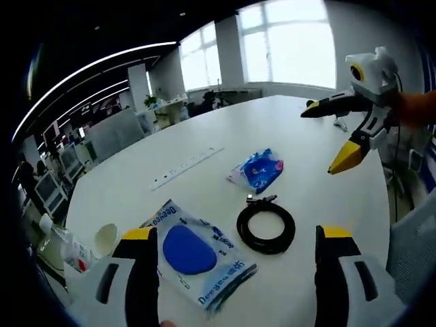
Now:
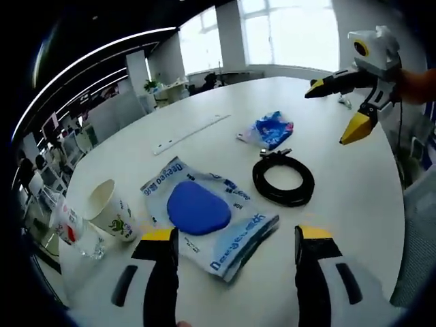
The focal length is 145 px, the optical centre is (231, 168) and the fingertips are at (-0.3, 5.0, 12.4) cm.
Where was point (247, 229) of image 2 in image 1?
[228, 273]
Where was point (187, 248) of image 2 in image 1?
[180, 284]
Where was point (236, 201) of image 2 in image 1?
[221, 248]
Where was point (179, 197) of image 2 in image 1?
[173, 240]
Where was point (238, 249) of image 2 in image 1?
[219, 290]
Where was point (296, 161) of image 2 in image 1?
[280, 208]
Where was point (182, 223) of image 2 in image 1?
[176, 263]
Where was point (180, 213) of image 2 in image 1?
[174, 255]
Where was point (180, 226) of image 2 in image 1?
[174, 266]
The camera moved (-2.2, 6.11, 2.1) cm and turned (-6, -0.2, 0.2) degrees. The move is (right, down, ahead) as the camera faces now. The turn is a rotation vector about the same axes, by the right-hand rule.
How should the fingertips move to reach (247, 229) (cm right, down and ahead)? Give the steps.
In image 1: (228, 273)
Lens distortion: too large to triangulate
Estimated depth ~ 16.2 cm
Right of the camera ~ 1.9 cm
Down from the camera ~ 7.3 cm
From the fingertips = (right, down, depth) - fingertips = (1.9, 7.3, 16.2) - (-0.3, 5.0, 12.4) = (2.2, 2.3, 3.8) cm
If I closed now, would that point be between the fingertips? no
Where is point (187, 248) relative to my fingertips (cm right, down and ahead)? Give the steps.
In image 1: (180, 284)
Lens distortion: too large to triangulate
Estimated depth ~ 15.5 cm
Right of the camera ~ -5.6 cm
Down from the camera ~ 10.1 cm
From the fingertips = (right, down, depth) - fingertips = (-5.6, 10.1, 15.5) - (-0.3, 5.0, 12.4) = (-5.3, 5.1, 3.1) cm
If I closed now, would that point be between the fingertips? no
